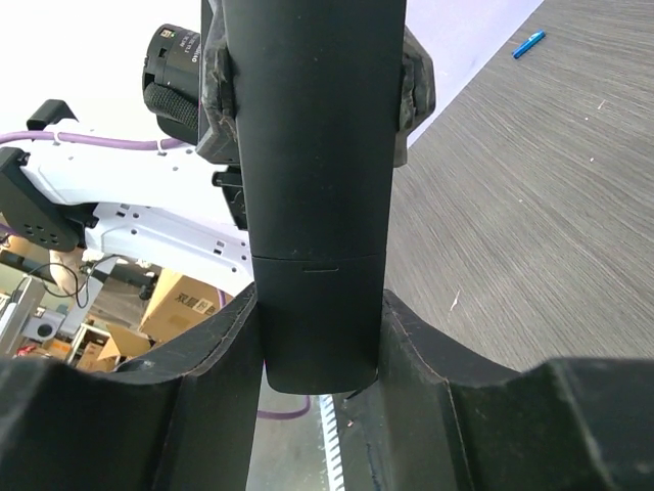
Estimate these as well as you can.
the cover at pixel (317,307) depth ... 12 cm.
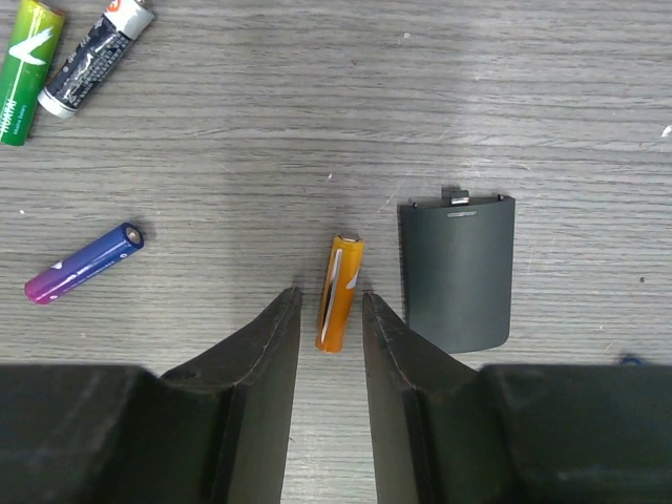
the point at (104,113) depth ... 13 cm.
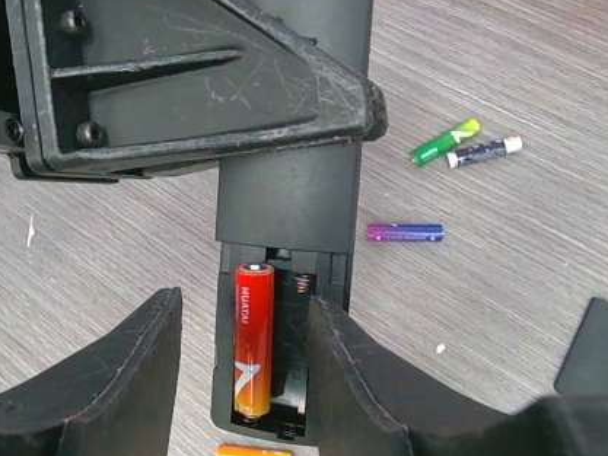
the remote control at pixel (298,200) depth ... 15 cm.
